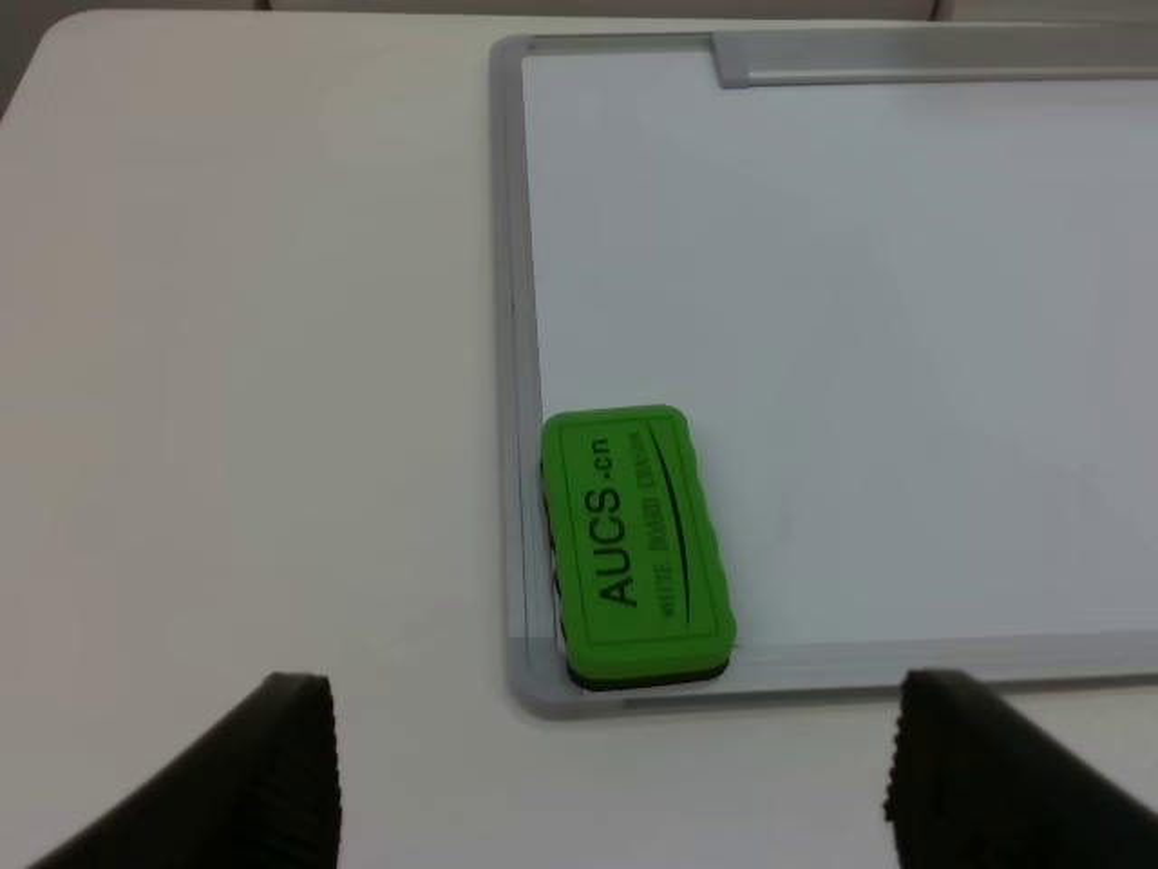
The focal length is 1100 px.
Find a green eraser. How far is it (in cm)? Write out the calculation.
Pixel: (634, 544)
Edges: (551, 557), (715, 536)
Apparent size = sqrt((715 - 551)^2 + (557 - 536)^2) = 165 px
Physical size ≈ 5.9 cm
Depth = focal length * physical size / apparent size = 1100 * 5.9 / 165 = 39.3 cm
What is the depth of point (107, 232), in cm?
50.7
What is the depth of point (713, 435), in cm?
44.7
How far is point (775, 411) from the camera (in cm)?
45.5
